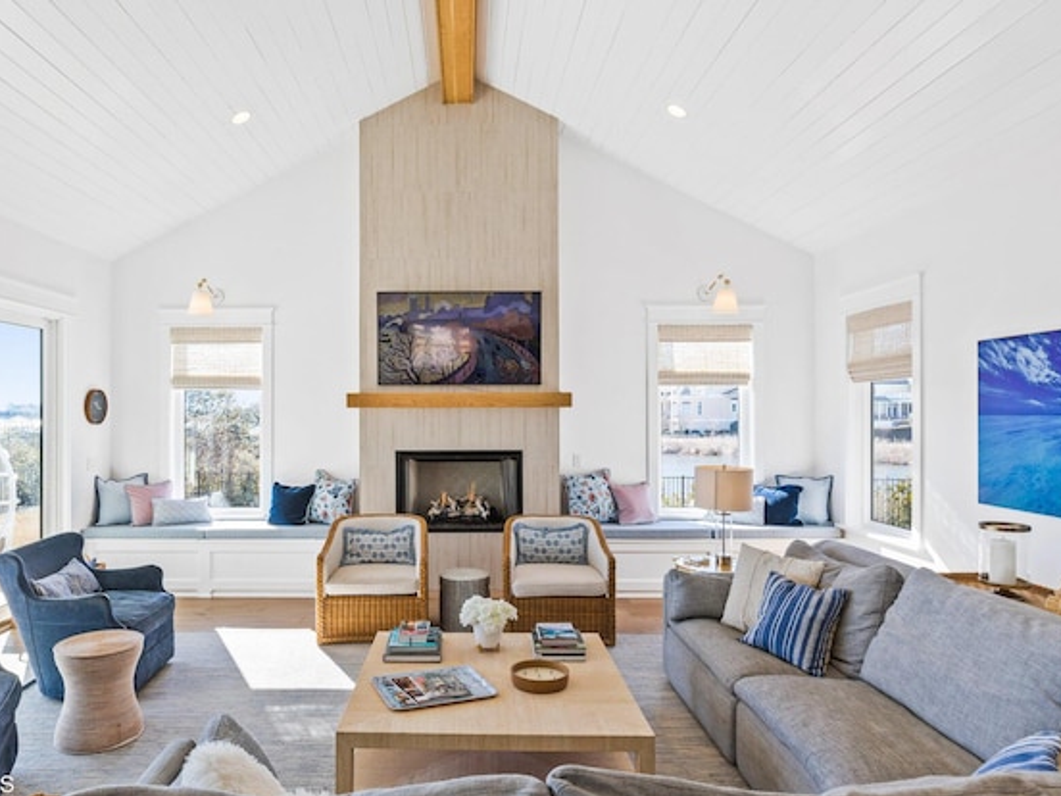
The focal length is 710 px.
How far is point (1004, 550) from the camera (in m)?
3.293
